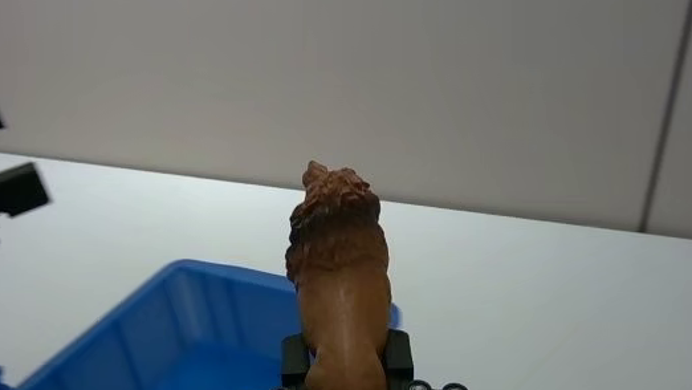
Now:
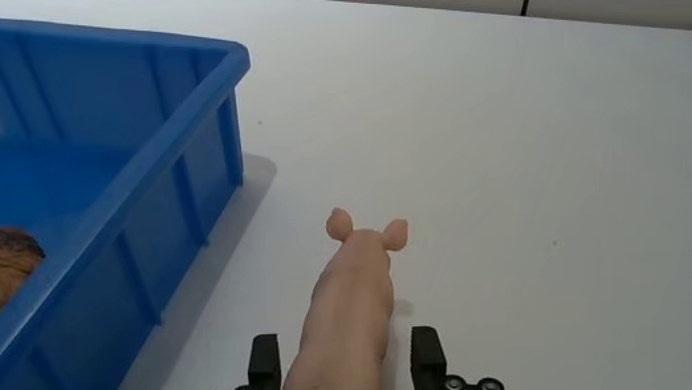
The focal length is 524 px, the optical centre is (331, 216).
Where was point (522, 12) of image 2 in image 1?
[642, 226]
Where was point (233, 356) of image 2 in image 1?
out of view
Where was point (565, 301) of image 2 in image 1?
out of view
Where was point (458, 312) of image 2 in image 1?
out of view
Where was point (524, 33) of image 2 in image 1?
[639, 248]
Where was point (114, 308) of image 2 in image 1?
out of view
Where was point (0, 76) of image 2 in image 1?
[208, 302]
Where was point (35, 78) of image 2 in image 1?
[233, 306]
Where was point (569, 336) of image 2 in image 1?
out of view
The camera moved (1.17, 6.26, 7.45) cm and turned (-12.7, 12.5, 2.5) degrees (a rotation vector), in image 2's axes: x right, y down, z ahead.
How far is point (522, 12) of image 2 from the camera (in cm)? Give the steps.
In image 1: (642, 226)
Lens distortion: small
Without the rotation = (642, 226) rotated by (12.7, -12.5, -2.5) degrees = (505, 102)
Disparity in y = 102 - 12 = 90 px
Pixels from centre = 102 - 216 = -114 px
Depth = (focal length * move down - pixels from centre * move ahead) / disparity = (524 * 6.26 - (-114) * 7.45) / 90 = (3280.24 - (-849.3)) / 90 = 4129.54 / 90 = 45.9 cm
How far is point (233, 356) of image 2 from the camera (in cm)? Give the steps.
In image 1: out of view, so can't triangulate
Depth ≈ 20.6 cm
